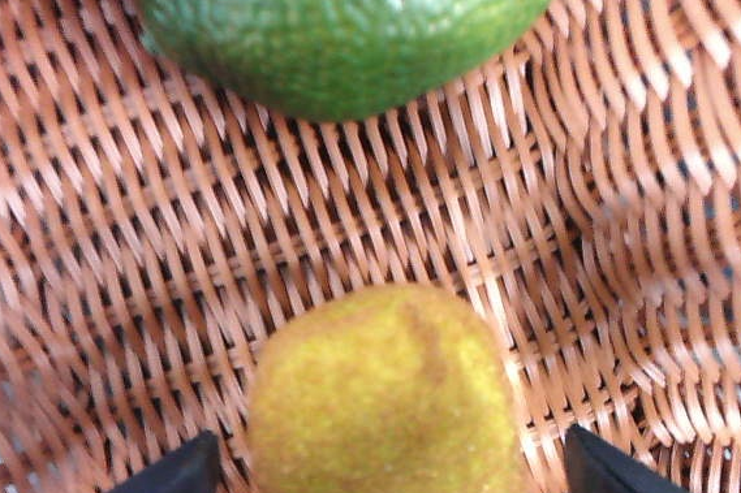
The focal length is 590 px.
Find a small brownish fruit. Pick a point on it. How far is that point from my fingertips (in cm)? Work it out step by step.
Where the fingertips would meet: at (398, 444), depth ≈ 12.3 cm
Small brownish fruit: at (391, 452), depth ≈ 10.0 cm
Ahead = object depth - fingertip depth = 10.0 - 12.3 = -2.3 cm
Right of the fingertips ≈ -0.1 cm
Down from the fingertips ≈ -0.4 cm
Total distance = √(ahead² + right² + down²) = √((-2.3)² + (-0.1)² + (-0.4)²) = 2.3 cm
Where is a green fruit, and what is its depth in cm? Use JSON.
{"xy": [337, 40], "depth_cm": 10.1}
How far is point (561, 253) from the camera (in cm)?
15.0
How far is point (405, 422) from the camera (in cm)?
9.9
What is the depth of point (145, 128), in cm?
14.3
